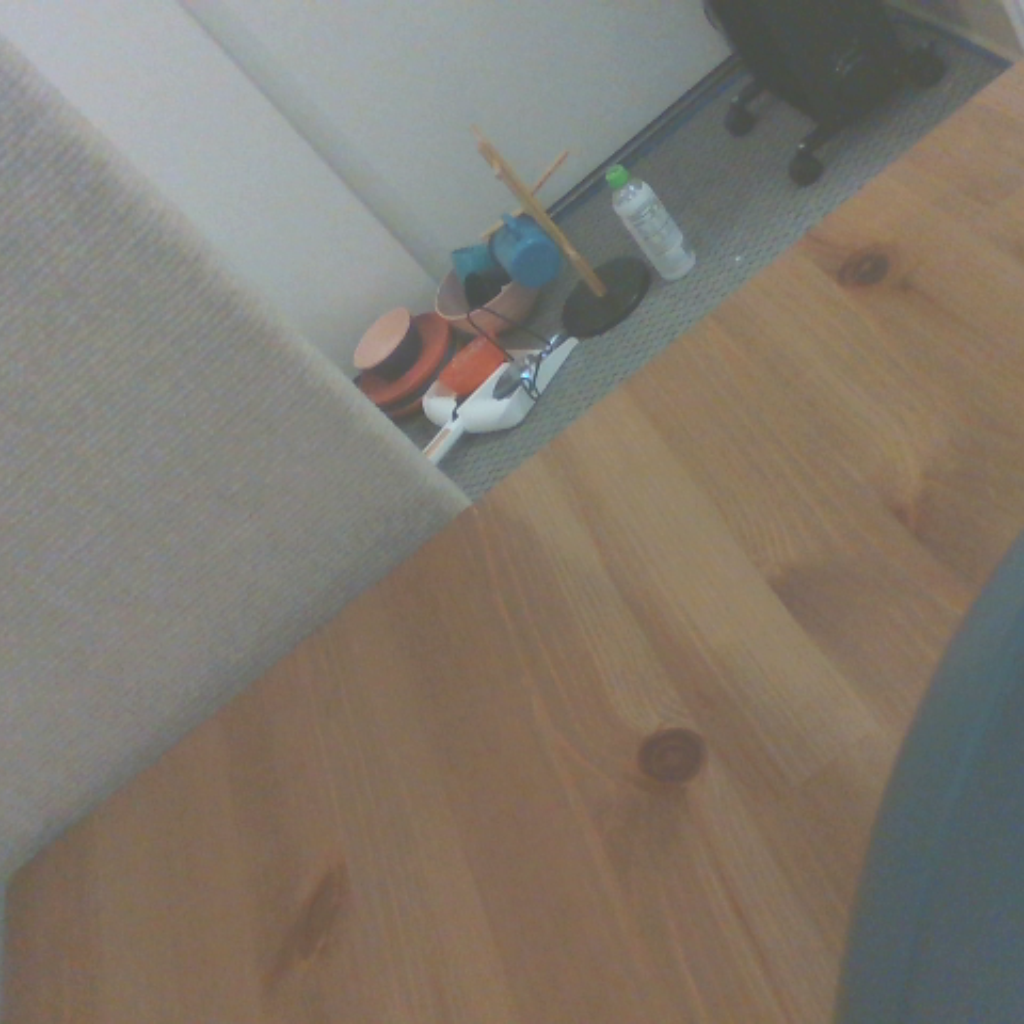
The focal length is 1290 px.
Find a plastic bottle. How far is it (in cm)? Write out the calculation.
Pixel: (636, 201)
Edges: (610, 167), (685, 274)
Size in pixels = √((685 - 610)² + (274 - 167)²) = 131 px
True size ≈ 22.2 cm
Depth = focal length × true size / size in pixels = 1290 × 22.2 / 131 = 218.6 cm
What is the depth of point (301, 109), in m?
2.362
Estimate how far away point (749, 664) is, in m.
0.431
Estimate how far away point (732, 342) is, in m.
0.545
